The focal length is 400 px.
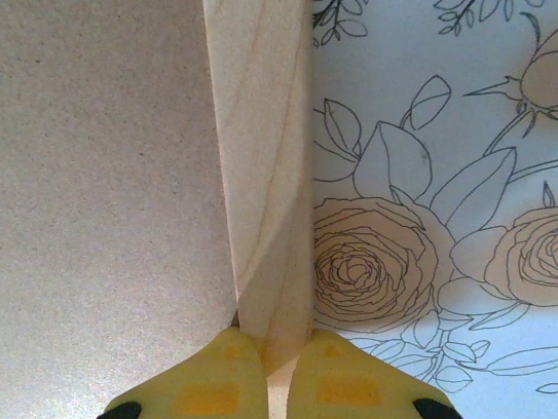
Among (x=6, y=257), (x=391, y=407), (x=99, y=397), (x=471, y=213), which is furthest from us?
(x=99, y=397)

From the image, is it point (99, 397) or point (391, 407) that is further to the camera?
point (99, 397)

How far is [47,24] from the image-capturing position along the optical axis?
0.075 metres

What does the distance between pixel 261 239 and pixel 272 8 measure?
0.141ft

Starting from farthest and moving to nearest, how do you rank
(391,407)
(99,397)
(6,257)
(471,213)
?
(99,397) → (6,257) → (471,213) → (391,407)

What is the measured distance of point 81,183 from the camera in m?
0.090

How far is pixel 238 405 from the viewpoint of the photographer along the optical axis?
0.210 feet

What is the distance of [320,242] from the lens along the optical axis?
9.1 centimetres

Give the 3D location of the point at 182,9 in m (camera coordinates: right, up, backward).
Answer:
(-0.017, 0.036, -0.070)

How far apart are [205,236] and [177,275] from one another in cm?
1.5

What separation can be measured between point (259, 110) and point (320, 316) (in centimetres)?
5.5

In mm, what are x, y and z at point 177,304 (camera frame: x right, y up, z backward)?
(-27, -25, -105)

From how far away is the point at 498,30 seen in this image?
0.067 meters

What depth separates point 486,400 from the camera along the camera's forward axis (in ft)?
0.352

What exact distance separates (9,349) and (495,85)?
0.488 ft

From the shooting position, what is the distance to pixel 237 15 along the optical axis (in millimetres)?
67

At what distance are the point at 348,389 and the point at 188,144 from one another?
2.20 inches

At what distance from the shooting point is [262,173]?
0.252 feet

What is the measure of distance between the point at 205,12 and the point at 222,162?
0.088 ft

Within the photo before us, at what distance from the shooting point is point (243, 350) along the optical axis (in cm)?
8.2

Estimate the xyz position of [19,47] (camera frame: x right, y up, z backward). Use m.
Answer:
(-0.052, 0.032, -0.078)

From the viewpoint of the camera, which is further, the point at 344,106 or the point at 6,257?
the point at 6,257
